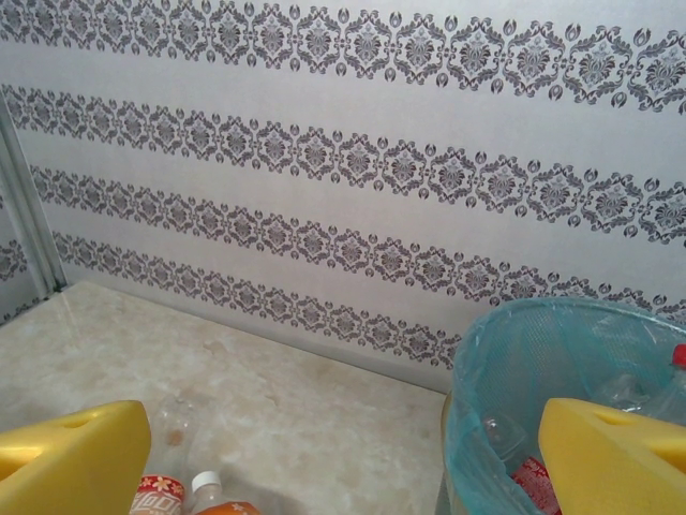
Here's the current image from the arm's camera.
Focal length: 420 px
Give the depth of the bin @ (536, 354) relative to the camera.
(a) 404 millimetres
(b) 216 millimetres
a
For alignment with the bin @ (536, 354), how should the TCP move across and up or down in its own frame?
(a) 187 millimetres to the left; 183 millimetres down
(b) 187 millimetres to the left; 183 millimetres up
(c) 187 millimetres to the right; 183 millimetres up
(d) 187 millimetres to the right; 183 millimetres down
d
